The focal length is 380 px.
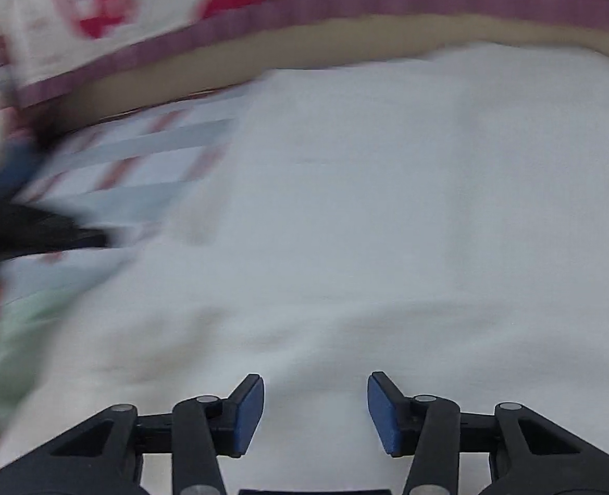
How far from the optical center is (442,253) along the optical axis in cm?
19.7

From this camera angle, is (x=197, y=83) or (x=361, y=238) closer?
(x=361, y=238)

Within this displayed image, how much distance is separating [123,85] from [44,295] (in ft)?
1.44

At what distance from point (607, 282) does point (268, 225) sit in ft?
0.67

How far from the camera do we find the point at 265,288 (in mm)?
213

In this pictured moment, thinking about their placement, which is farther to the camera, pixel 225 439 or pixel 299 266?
pixel 299 266

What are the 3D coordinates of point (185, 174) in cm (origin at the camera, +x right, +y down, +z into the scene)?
(-11.5, -7.2, 36.2)

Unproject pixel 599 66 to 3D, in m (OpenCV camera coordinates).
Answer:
(0.299, -0.200, 0.284)

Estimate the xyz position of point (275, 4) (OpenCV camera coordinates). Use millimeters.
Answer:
(-39, -318, 436)

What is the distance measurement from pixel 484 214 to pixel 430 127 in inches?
4.07

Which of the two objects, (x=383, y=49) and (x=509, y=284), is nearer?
(x=509, y=284)

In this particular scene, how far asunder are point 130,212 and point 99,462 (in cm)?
33.7

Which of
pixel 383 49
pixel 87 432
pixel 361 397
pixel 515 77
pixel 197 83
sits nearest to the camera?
pixel 87 432

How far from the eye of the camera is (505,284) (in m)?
0.17

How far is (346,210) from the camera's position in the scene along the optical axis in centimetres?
23.8

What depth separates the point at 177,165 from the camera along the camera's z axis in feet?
1.25

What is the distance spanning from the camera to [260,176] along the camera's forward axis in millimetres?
291

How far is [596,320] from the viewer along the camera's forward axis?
14.0 centimetres

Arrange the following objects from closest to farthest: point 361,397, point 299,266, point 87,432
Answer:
point 87,432
point 361,397
point 299,266

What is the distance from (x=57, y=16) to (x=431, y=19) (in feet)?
2.00

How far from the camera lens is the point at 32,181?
1.991 ft

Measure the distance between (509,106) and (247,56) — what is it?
371 millimetres

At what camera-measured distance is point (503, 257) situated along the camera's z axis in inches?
7.25
